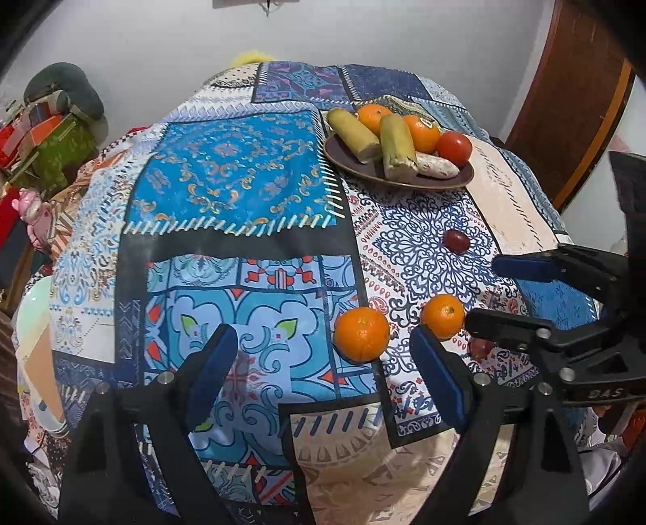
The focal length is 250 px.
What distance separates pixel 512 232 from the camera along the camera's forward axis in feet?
0.814

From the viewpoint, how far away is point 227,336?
0.330 feet

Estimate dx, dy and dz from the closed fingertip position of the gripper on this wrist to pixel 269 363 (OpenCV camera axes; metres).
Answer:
(-0.036, 0.032, 0.020)

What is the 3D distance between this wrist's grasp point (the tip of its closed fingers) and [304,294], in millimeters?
57

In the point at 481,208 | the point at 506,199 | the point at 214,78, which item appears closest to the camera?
the point at 481,208

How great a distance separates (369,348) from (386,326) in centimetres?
1.8

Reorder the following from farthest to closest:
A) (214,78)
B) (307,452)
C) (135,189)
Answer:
1. (214,78)
2. (135,189)
3. (307,452)

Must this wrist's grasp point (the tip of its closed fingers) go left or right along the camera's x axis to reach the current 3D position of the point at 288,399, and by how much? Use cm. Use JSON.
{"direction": "left", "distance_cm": 2.2}

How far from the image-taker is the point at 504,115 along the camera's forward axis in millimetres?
1465

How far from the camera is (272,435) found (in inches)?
4.86

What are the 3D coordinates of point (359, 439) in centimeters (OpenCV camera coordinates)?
(2.2, 11.2, 12.6)

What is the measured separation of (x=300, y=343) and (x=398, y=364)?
71 mm

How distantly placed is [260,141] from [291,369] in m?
0.269

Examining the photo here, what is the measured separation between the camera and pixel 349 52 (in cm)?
98.2

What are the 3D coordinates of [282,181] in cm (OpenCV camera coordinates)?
(-4.3, -8.1, 24.4)

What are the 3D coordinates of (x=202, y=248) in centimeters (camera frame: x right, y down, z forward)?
(-10.2, -1.0, 19.1)

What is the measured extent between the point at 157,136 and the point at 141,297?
0.921 ft

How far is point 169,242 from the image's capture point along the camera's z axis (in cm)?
19.1

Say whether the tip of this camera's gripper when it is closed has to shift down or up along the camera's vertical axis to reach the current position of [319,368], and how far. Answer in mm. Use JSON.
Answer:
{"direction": "down", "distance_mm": 37}

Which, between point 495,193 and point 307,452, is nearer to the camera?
point 307,452

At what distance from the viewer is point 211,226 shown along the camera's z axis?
0.203 metres

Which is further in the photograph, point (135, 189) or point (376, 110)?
point (376, 110)

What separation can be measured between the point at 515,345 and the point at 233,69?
24.81 inches

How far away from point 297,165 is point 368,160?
0.087 meters

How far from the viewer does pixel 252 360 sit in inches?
5.83

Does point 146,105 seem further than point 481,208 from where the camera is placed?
Yes

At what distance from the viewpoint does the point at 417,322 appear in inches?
7.05
